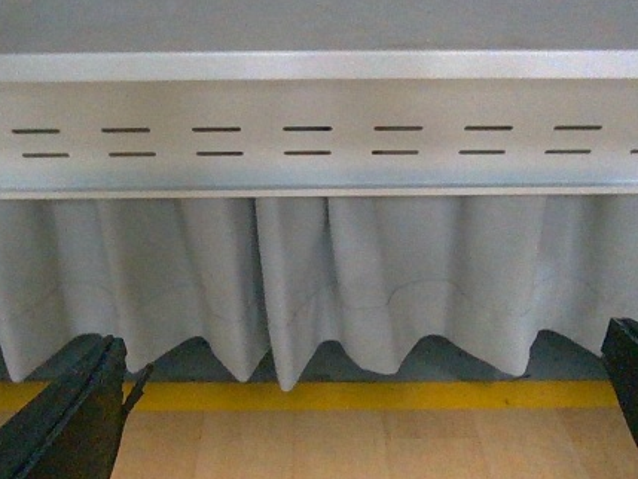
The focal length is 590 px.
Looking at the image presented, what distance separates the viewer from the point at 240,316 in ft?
2.43

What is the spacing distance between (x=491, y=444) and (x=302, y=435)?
0.25 metres

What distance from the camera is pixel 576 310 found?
2.484 ft

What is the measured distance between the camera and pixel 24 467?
7.0 cm

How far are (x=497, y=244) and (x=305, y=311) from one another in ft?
0.81

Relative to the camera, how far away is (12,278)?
27.85 inches

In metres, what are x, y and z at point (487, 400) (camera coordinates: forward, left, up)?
(0.853, -0.235, -0.226)

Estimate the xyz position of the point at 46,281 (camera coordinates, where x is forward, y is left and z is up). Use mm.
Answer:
(762, 356, -55)

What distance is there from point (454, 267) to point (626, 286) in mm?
202

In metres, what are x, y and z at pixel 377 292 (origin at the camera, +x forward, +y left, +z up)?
(0.764, -0.073, -0.066)

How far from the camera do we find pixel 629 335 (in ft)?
0.32

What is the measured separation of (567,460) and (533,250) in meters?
0.28

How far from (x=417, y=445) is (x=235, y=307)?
301 mm

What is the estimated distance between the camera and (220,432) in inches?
31.43

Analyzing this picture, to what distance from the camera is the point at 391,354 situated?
807mm

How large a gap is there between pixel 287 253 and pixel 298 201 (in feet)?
0.20

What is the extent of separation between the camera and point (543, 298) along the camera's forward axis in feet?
2.55

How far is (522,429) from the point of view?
0.82 metres
